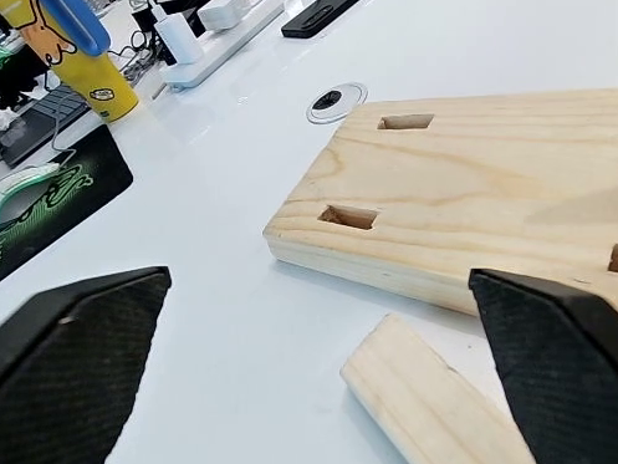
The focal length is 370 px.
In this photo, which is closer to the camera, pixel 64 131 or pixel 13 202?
pixel 13 202

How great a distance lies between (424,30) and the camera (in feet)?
1.248

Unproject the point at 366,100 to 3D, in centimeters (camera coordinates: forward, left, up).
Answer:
(33.7, -5.0, 11.5)

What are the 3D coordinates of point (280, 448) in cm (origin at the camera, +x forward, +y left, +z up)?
(16.6, 1.3, -9.8)

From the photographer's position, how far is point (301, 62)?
460 mm

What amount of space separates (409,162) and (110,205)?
1.122 ft

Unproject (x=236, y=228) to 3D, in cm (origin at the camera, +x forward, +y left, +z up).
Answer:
(29.3, 5.6, 0.2)

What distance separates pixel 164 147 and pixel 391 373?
412mm

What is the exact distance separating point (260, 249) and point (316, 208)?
0.196ft

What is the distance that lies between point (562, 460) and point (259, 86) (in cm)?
47.4

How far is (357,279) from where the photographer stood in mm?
205

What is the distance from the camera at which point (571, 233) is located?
15.2cm

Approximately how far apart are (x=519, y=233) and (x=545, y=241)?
0.42 inches

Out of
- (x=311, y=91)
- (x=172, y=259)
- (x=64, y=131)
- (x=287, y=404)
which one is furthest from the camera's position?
(x=64, y=131)

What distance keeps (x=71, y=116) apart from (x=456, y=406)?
83.5 centimetres

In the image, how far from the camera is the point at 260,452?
169 mm

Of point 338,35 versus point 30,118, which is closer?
point 338,35

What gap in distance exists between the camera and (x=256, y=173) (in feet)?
1.097

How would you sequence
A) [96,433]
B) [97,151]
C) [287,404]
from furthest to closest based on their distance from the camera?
[97,151] > [287,404] > [96,433]

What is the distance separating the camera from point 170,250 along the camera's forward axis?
0.309m

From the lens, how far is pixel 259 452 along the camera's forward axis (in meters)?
0.169

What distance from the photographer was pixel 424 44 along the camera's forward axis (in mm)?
361

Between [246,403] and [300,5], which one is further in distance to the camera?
[300,5]
